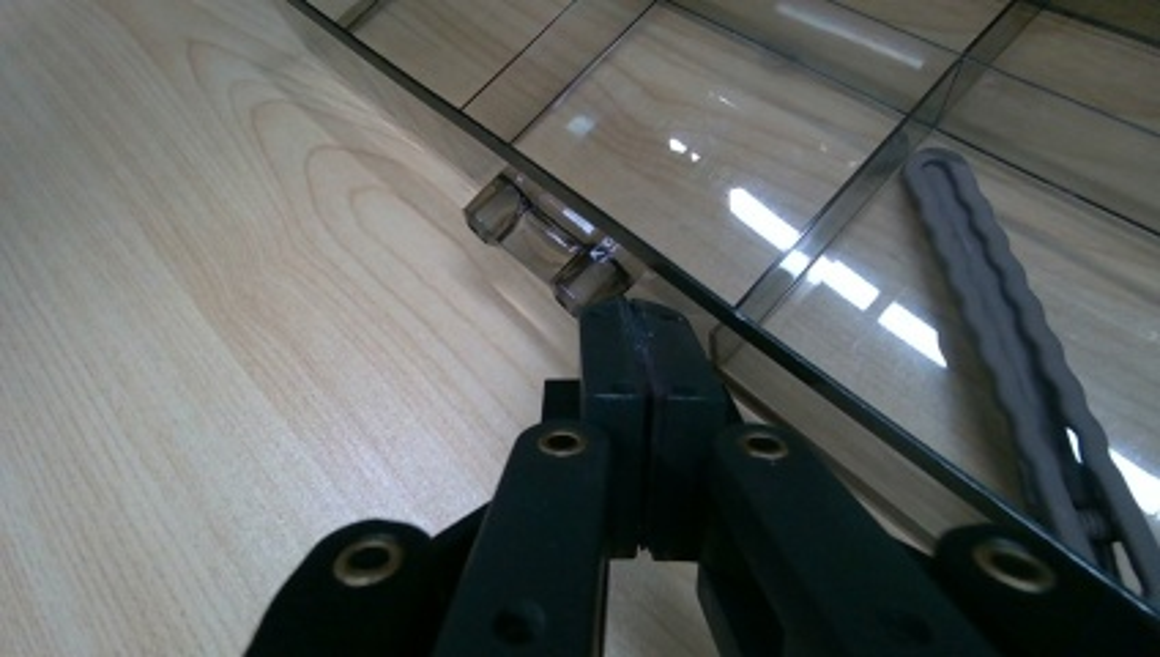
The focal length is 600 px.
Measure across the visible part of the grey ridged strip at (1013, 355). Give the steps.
Physical size ~ 7.7 cm
Edge pixels: (917, 153), (1113, 566)
Size in pixels = sqrt((1113 - 917)**2 + (566 - 153)**2) = 457 px
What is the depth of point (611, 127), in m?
0.138
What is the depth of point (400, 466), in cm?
11.6
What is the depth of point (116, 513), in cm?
12.7
